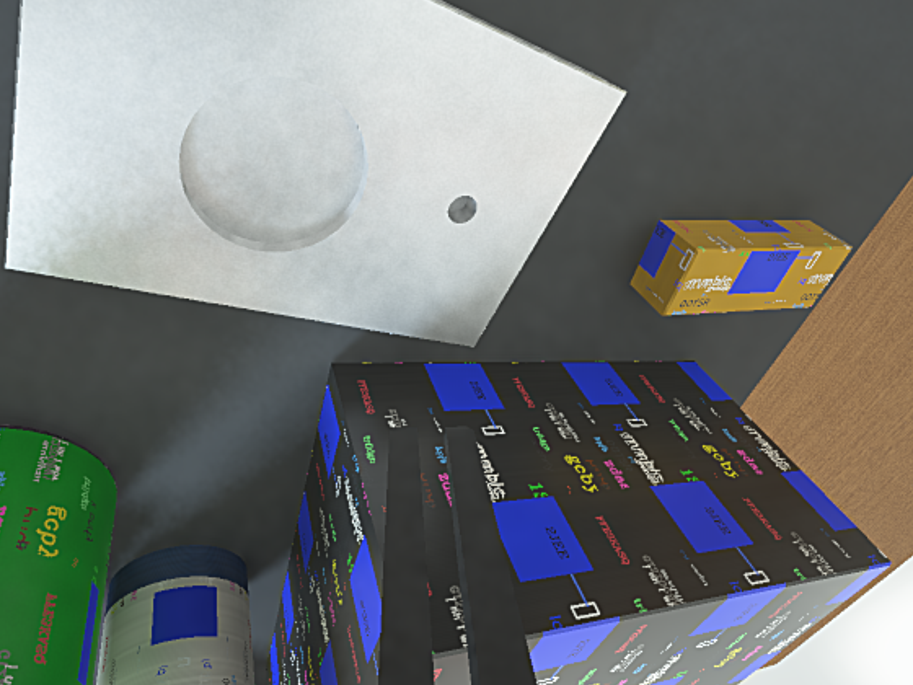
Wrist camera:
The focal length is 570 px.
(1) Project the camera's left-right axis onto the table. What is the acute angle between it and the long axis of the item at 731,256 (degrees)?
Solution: 12 degrees
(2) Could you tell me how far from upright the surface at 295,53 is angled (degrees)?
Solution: 90 degrees
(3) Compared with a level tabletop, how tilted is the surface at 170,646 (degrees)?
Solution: 90 degrees
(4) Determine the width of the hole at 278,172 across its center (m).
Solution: 0.05 meters
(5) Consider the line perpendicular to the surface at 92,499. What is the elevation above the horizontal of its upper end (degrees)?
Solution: 0 degrees
